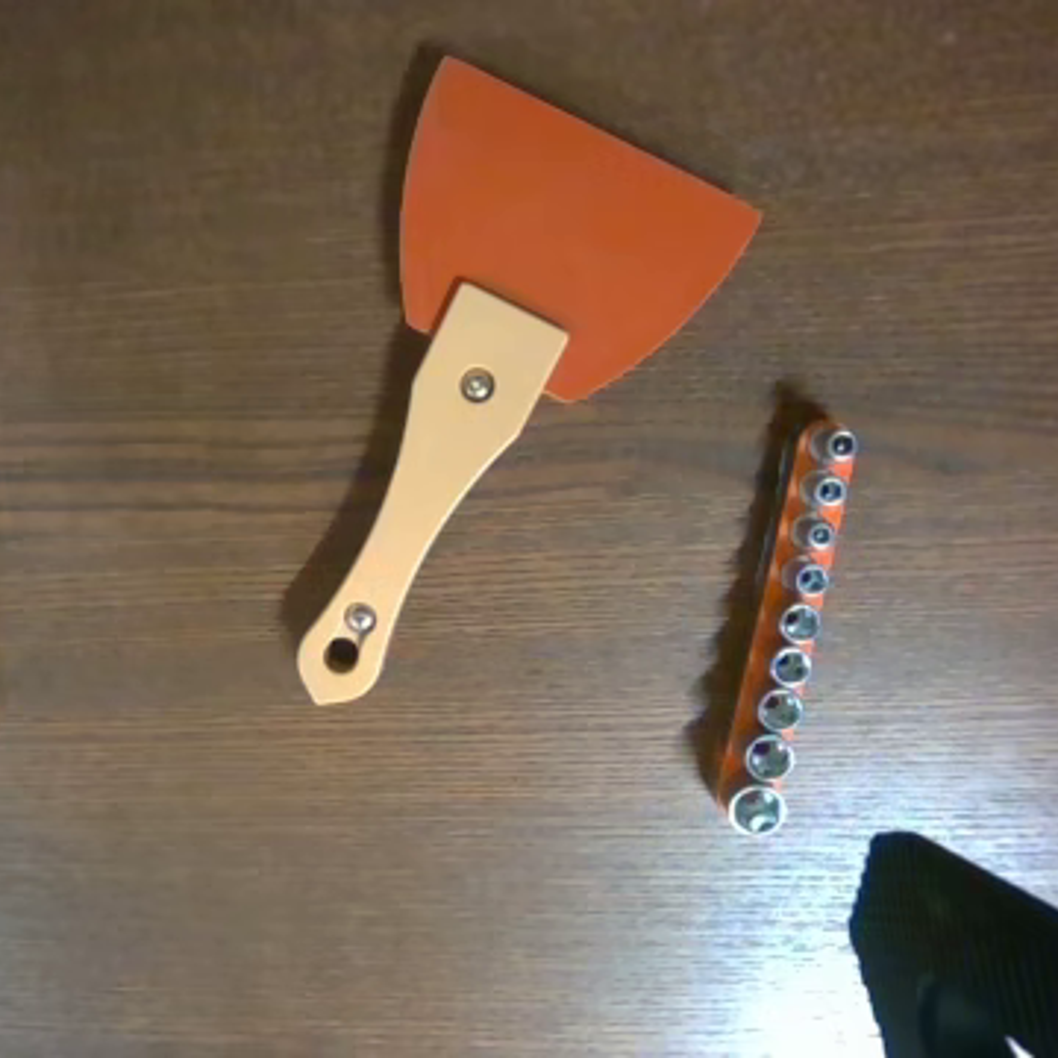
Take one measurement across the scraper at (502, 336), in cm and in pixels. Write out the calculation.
Real size ≈ 18.3 cm
Edge pixels: (318, 703), (604, 133)
Size in the image = √((604 - 318)² + (703 - 133)²) = 638 px
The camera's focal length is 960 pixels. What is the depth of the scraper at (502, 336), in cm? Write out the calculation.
Distance from the camera = focal length · real size / size in the image = 960 · 18.3 / 638 = 27.5 cm
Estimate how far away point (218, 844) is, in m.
0.31
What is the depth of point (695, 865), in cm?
30.0
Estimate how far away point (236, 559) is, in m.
0.30
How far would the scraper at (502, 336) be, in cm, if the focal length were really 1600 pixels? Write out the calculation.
Distance from the camera = focal length · real size / size in the image = 1600 · 18.3 / 638 = 45.9 cm
